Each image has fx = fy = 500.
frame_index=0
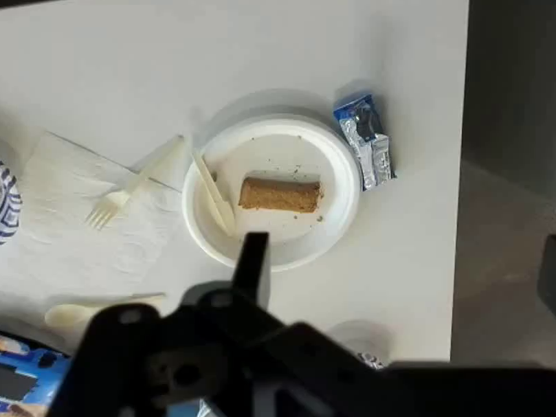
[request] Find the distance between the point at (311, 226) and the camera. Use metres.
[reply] Depth: 0.669 metres.
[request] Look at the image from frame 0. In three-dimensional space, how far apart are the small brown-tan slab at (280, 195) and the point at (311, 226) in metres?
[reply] Best guess: 0.077 metres.
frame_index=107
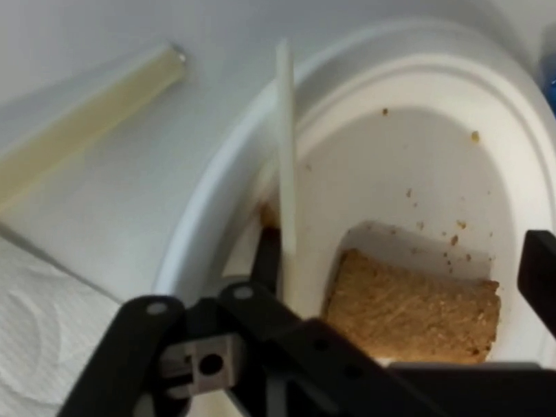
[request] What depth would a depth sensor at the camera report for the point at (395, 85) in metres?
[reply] Maybe 0.170 metres.
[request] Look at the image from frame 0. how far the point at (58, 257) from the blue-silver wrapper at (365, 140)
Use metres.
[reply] 0.395 metres
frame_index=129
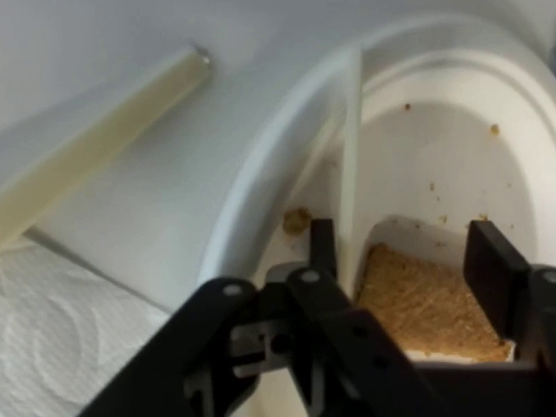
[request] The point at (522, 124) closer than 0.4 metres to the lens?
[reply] yes
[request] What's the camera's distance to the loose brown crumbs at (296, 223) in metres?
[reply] It's 0.158 metres away.
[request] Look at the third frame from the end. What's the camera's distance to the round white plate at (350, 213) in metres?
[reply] Estimated at 0.647 metres.
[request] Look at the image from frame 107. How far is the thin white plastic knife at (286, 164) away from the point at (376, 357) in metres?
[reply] About 0.091 metres, straight-line.
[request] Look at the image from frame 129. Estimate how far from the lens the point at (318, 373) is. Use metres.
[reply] 0.102 metres, roughly.
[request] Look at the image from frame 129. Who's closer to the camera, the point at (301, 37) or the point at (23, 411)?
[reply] The closer one is the point at (23, 411).
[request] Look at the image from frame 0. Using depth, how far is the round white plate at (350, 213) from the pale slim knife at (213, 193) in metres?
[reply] approx 0.178 metres
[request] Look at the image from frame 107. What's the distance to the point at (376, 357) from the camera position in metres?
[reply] 0.188 metres.
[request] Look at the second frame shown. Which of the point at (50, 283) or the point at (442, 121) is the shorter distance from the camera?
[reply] I'd say the point at (50, 283).
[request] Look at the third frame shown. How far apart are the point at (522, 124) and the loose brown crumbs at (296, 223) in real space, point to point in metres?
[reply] Around 0.120 metres, point to point.
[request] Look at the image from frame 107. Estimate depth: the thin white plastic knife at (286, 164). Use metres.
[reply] I'd estimate 0.139 metres.
